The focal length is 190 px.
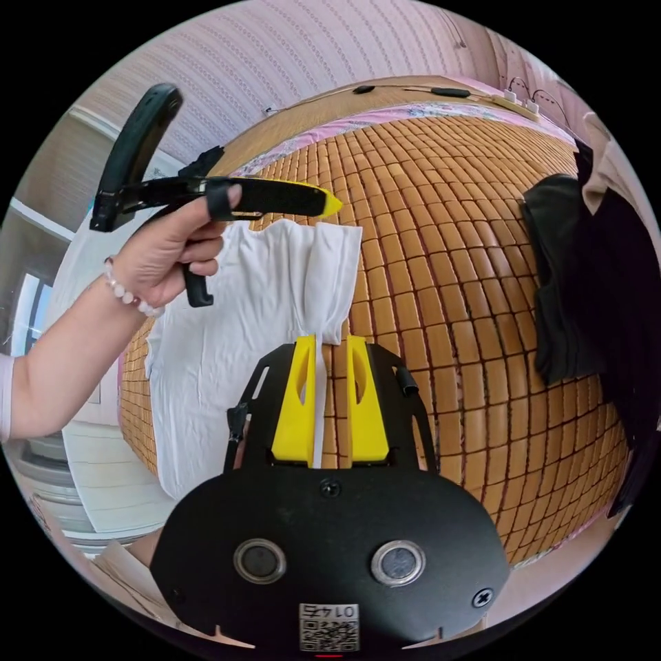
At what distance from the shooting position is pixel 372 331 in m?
0.19

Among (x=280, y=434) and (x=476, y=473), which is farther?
(x=476, y=473)

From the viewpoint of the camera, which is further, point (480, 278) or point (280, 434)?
point (480, 278)

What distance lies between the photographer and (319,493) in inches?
1.66

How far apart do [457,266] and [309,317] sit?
174mm

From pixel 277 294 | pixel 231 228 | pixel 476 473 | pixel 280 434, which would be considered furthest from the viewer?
pixel 231 228

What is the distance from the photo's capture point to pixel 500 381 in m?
0.13

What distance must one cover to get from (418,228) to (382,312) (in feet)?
0.38

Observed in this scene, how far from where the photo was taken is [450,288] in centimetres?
16.7

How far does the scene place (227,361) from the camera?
26.1cm

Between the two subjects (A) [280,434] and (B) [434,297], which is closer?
(A) [280,434]

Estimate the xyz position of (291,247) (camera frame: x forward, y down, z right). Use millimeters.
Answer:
(249, -124, -53)

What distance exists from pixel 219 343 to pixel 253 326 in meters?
0.07

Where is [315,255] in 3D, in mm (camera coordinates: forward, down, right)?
(223, -99, -17)

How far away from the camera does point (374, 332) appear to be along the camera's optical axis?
19.0cm

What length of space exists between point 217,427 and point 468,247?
15.80 inches

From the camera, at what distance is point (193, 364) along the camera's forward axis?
0.971ft

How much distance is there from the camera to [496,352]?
0.14 metres

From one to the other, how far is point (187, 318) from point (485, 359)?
48.5 cm

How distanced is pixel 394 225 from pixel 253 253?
0.23 metres

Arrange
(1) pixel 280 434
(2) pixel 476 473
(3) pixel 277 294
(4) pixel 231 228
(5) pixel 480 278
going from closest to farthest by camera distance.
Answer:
(1) pixel 280 434 → (2) pixel 476 473 → (5) pixel 480 278 → (3) pixel 277 294 → (4) pixel 231 228

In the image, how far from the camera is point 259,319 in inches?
10.11

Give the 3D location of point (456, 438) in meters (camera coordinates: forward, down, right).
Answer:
(0.136, 0.090, 0.112)
